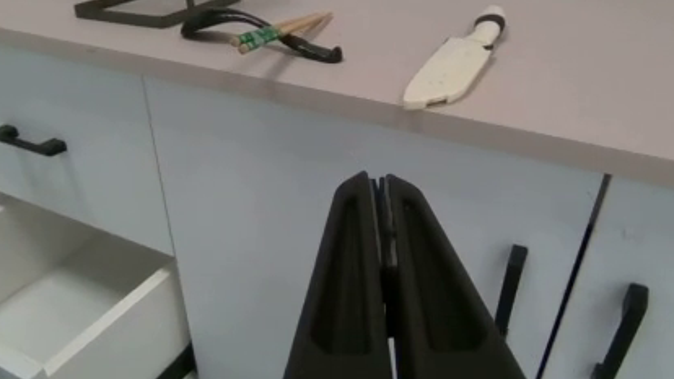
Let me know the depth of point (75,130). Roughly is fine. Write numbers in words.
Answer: Five hundred eighty-eight millimetres.
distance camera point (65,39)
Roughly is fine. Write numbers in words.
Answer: Five hundred fourteen millimetres.
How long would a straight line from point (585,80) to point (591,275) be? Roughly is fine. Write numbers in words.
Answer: One hundred sixty-five millimetres.
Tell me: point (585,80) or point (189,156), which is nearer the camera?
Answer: Point (585,80).
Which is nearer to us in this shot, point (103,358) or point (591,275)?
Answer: Point (591,275).
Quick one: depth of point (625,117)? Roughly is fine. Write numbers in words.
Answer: Three hundred ninety-one millimetres.
